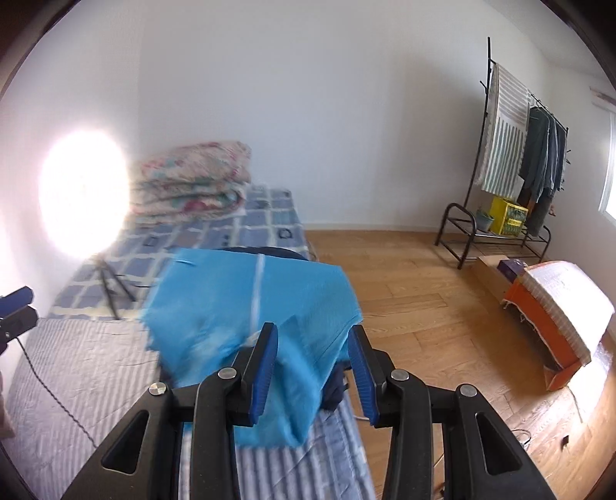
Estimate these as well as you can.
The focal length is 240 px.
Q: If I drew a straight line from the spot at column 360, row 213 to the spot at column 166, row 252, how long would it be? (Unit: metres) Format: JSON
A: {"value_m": 1.44}
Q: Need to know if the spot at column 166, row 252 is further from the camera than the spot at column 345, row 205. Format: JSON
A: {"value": false}
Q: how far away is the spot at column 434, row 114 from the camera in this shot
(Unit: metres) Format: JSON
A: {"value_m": 1.39}
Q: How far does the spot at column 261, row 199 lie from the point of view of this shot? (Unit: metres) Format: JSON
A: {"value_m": 1.39}
